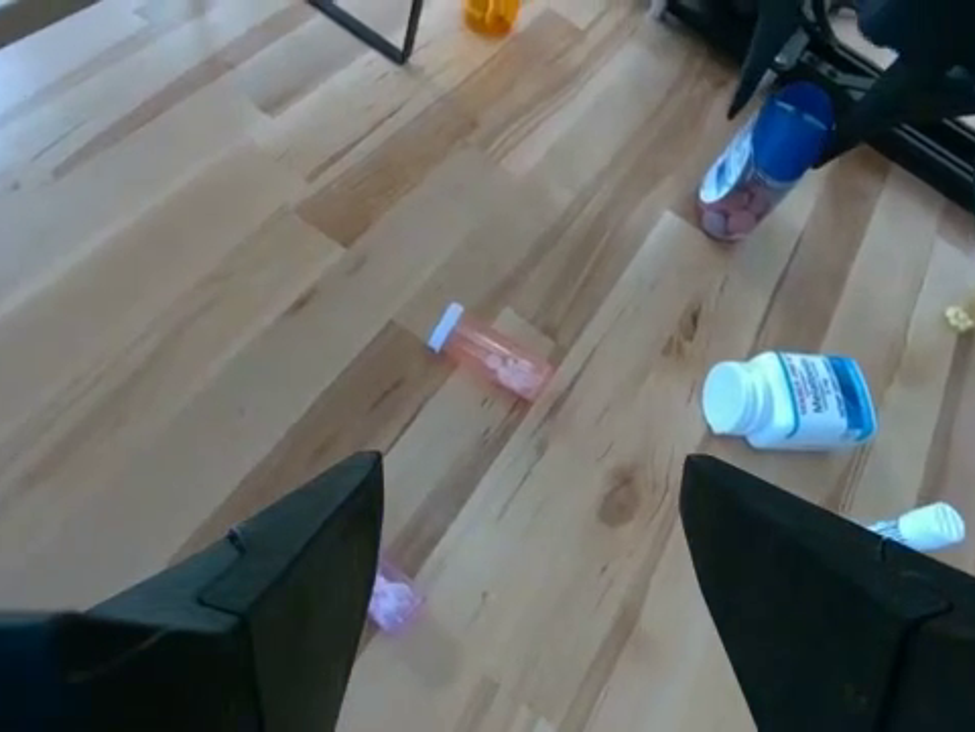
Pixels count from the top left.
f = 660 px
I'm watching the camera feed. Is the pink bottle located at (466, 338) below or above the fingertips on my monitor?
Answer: above
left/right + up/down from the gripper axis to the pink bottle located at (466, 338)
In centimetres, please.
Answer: left 2.2 / down 5.1
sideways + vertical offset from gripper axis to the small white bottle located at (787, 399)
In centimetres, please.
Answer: right 15.0 / down 7.8
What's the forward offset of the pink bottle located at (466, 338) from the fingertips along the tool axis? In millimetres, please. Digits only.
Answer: 248
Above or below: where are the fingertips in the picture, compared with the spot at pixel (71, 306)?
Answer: below
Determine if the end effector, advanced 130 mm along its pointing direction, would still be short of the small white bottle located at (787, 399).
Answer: yes
